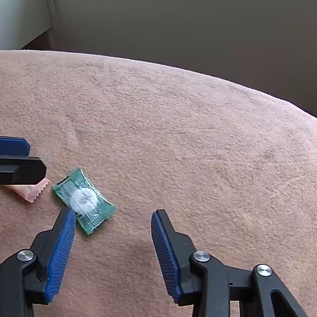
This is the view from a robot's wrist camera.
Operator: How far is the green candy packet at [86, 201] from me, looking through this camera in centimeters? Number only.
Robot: 13.6
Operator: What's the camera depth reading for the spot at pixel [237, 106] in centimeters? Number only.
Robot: 21.5
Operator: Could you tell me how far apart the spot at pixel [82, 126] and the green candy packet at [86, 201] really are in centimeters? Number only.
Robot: 7.3
